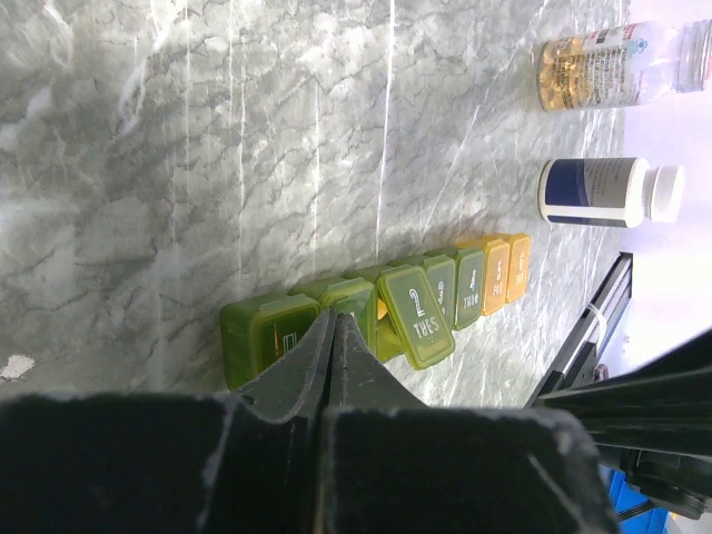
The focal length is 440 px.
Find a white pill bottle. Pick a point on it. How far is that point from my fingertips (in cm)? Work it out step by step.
Where the fingertips would meet: at (337, 321), depth ≈ 14.9 cm
White pill bottle: at (606, 191), depth ≈ 30.4 cm
Forward = object depth - fingertip depth = 30.4 - 14.9 = 15.5 cm
Right of the fingertips ≈ 18.3 cm
Down from the fingertips ≈ -7.2 cm
Distance = √(forward² + right² + down²) = √(15.5² + 18.3² + (-7.2)²) = 25.0 cm
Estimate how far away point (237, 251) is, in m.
0.15
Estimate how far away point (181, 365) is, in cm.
14.1
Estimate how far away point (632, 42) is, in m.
0.27
